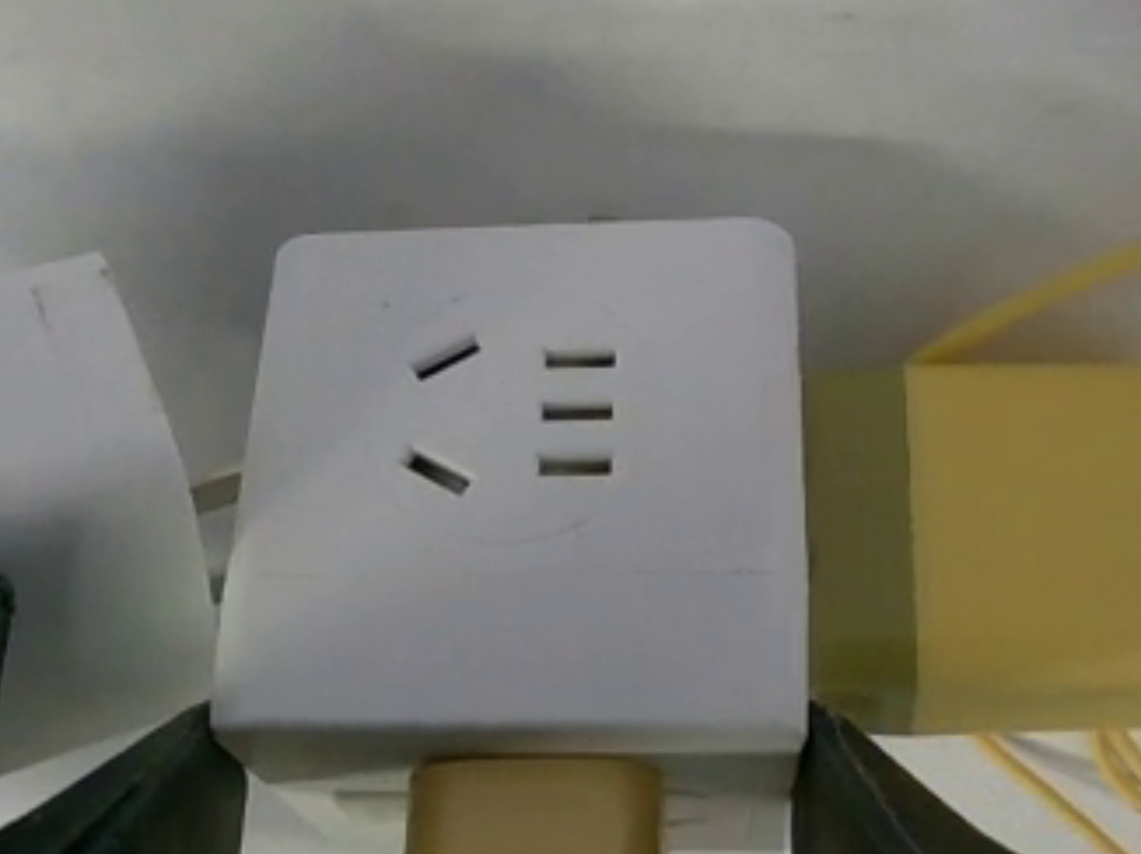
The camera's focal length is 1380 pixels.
Q: I'm curious how wide the white socket adapter near (519,516) is. Report lengths in centimetres. Tell me briefly.
A: The width of the white socket adapter near (519,516) is 5.6 cm.
Q: Compute the depth of the yellow plug near (1002,516) in camera coordinates. Report lengths in centimetres. Tell me briefly.
A: Relative to the camera, the yellow plug near (1002,516) sits at a depth of 15.8 cm.
Q: Camera distance of the white socket adapter near (519,516)? Report lengths in centimetres. Tell me briefly.
A: The white socket adapter near (519,516) is at a depth of 13.7 cm.
